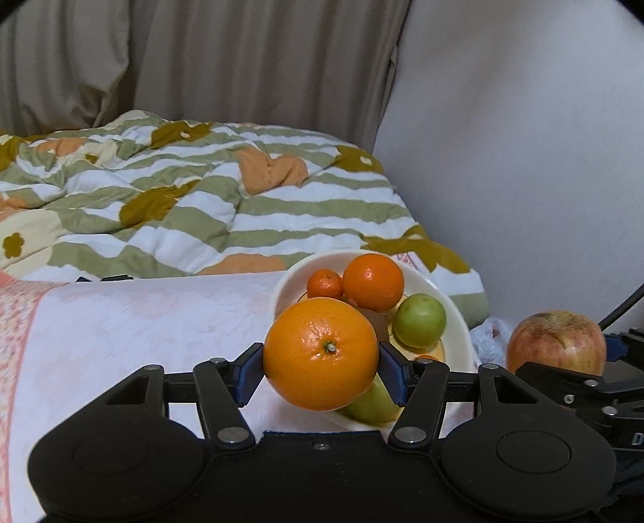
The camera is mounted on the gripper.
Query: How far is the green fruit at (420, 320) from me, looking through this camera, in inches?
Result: About 10.5 inches.
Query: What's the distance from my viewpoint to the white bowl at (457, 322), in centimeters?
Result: About 29.3 centimeters.
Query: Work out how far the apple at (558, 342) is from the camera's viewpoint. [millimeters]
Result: About 127 millimeters.
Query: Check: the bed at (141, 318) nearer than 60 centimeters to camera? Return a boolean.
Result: True
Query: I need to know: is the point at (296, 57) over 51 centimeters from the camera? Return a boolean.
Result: True
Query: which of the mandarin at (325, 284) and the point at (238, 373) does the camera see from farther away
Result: The mandarin at (325, 284).
